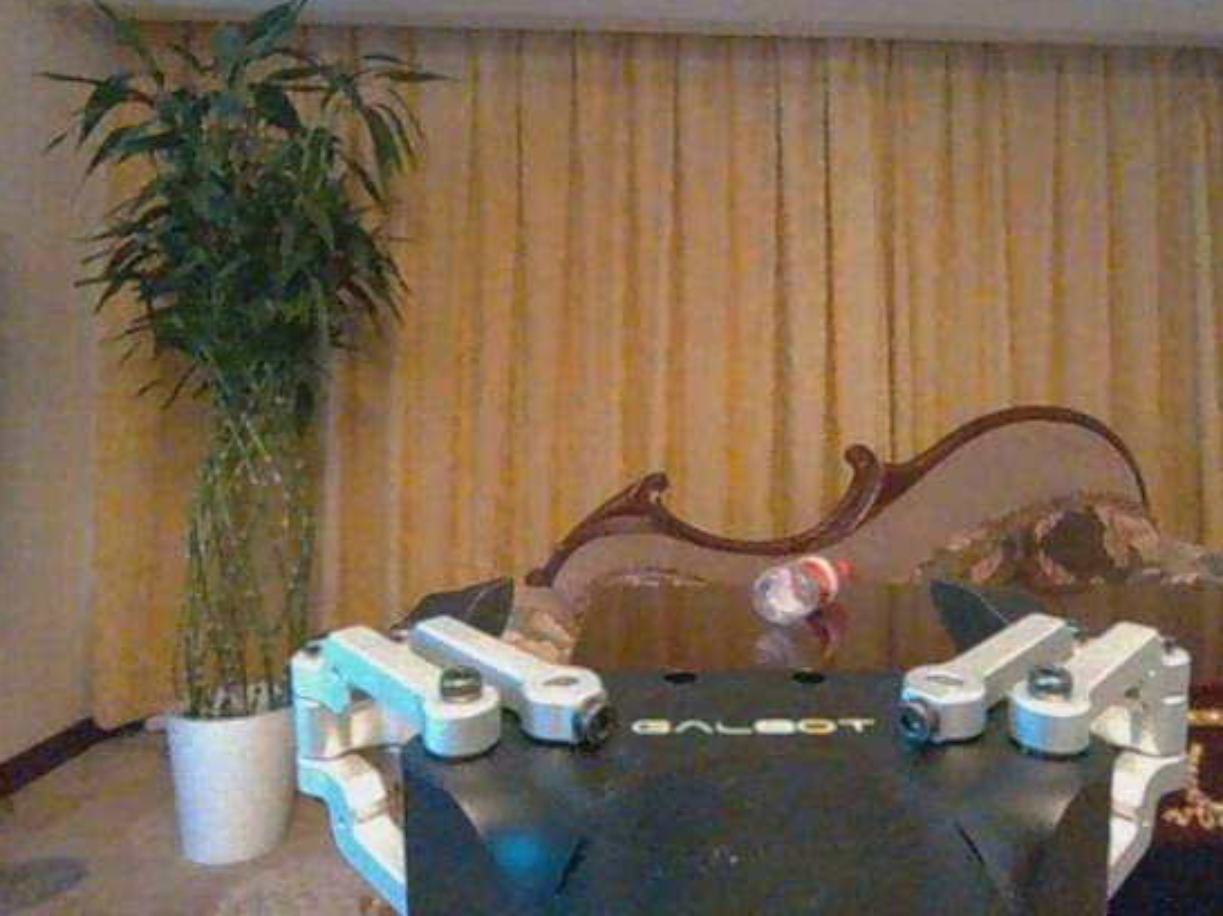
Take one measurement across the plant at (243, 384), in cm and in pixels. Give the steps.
Actual size ~ 169.9 cm
Edge pixels: (240, 26), (247, 713)
Size in the image = sqrt((247 - 240)**2 + (713 - 26)**2) = 687 px
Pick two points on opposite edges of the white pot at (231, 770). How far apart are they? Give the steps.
Actual size ~ 34.2 cm
Edge pixels: (229, 721), (237, 859)
Size in the image = sqrt((237 - 229)**2 + (859 - 721)**2) = 138 px
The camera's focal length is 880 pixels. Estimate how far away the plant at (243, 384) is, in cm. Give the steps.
Depth = focal length * actual size / size in the image = 880 * 169.9 / 687 = 217.6 cm
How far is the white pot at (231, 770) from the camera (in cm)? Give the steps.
Depth = focal length * actual size / size in the image = 880 * 34.2 / 138 = 218.1 cm
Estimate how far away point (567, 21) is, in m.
2.817
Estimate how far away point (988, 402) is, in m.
2.976
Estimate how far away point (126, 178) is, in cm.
281.2
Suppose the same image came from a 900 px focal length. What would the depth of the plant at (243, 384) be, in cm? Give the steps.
Depth = focal length * actual size / size in the image = 900 * 169.9 / 687 = 222.6 cm
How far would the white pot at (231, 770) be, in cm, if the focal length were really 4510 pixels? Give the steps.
Depth = focal length * actual size / size in the image = 4510 * 34.2 / 138 = 1117.7 cm
